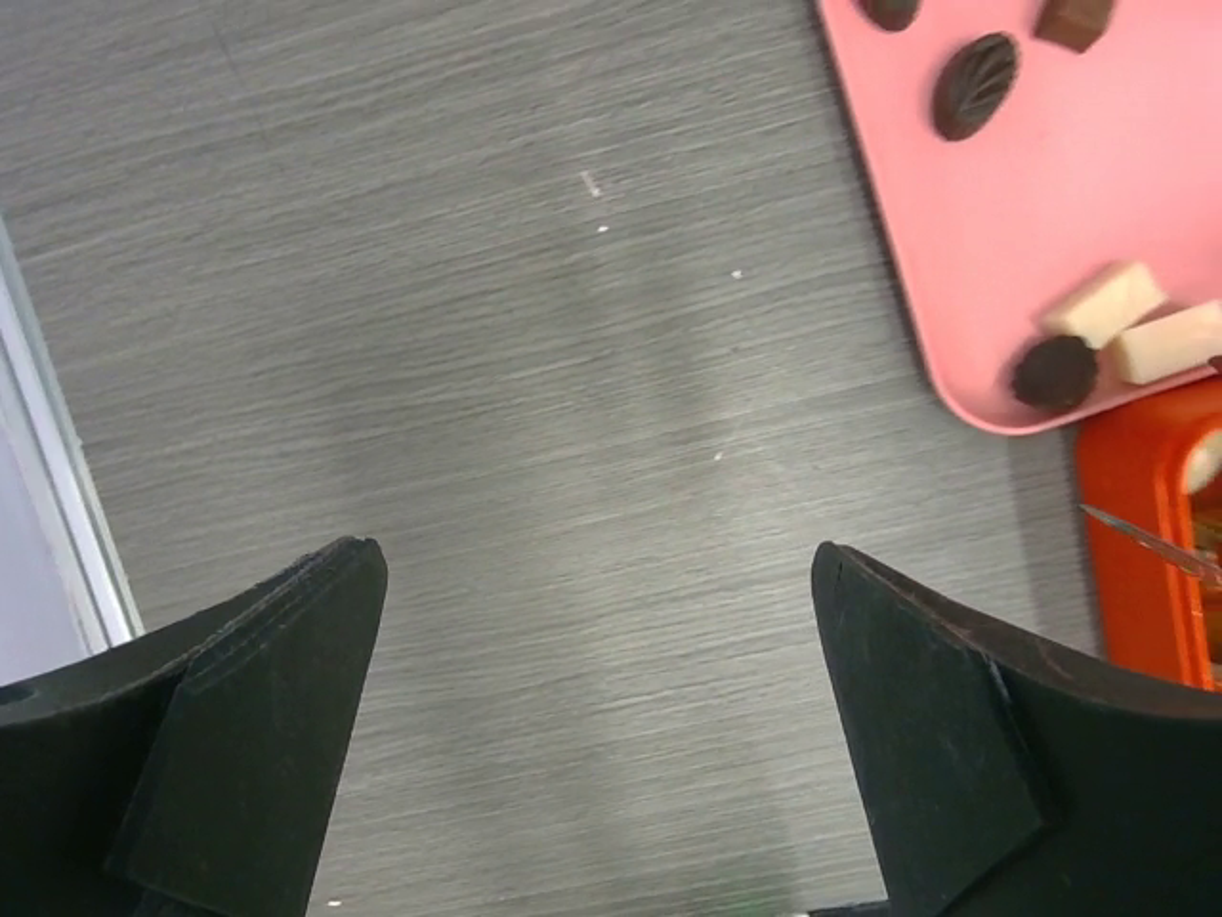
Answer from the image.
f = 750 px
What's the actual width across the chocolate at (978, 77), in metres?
0.024 m.
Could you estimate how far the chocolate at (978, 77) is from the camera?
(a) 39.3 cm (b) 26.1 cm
b
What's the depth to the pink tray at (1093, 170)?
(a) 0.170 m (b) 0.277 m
b
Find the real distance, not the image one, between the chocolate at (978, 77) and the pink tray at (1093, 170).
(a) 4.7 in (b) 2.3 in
b
